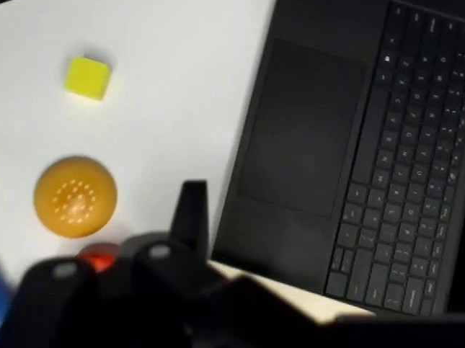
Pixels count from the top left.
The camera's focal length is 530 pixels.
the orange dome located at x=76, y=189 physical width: 7 cm
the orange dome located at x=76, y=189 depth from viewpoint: 45 cm
